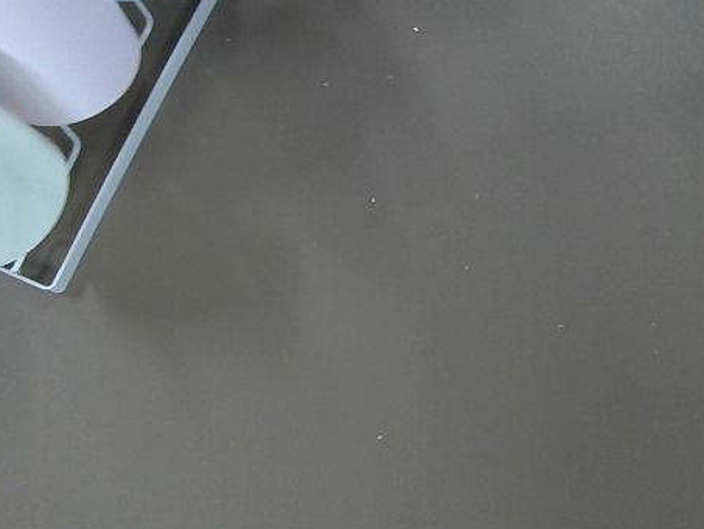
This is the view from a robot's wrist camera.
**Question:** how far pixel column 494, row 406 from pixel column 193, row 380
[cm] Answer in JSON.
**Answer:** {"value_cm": 16.6}

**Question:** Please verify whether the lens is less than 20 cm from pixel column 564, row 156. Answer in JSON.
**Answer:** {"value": false}

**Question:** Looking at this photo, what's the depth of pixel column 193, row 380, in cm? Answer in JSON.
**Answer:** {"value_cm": 40.2}

